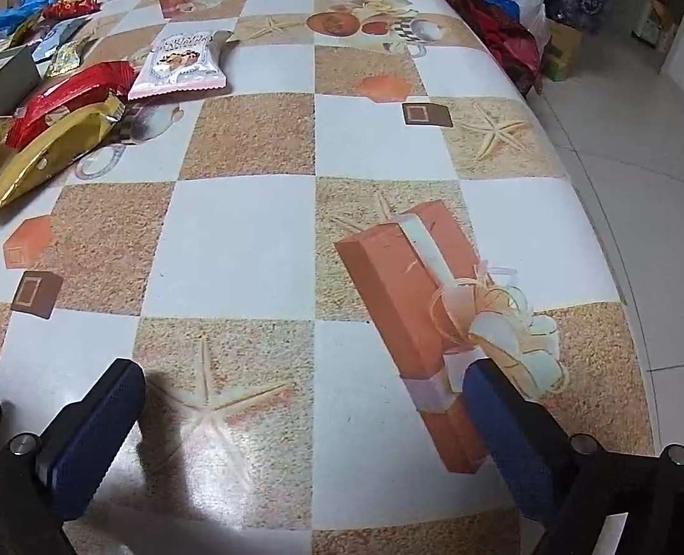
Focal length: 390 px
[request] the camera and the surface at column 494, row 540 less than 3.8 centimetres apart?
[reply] no
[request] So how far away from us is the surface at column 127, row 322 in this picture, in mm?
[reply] 120 millimetres, roughly.
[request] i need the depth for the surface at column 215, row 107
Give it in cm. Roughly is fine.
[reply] It's 18 centimetres away.
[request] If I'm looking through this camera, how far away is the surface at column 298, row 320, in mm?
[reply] Maybe 125 millimetres.
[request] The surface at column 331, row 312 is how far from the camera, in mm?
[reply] About 127 millimetres from the camera.
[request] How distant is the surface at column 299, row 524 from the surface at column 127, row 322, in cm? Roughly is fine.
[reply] 9 centimetres
